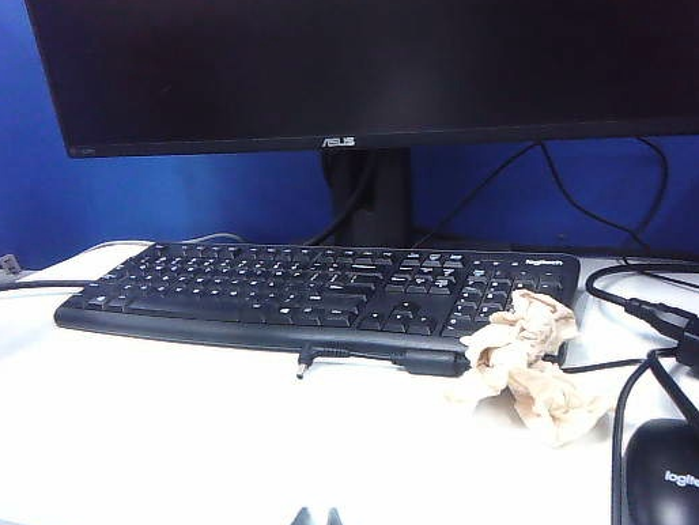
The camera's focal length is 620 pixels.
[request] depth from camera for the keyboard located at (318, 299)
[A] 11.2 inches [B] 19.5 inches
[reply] [B] 19.5 inches
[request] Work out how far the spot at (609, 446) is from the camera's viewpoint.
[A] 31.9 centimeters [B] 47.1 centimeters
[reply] [A] 31.9 centimeters
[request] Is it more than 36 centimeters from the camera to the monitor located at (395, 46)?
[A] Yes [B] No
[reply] [A] Yes
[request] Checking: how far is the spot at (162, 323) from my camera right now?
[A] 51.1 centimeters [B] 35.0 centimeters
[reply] [A] 51.1 centimeters
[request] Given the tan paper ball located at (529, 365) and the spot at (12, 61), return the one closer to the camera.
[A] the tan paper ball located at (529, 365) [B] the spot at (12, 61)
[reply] [A] the tan paper ball located at (529, 365)
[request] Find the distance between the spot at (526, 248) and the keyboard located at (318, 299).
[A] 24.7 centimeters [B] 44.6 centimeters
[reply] [A] 24.7 centimeters
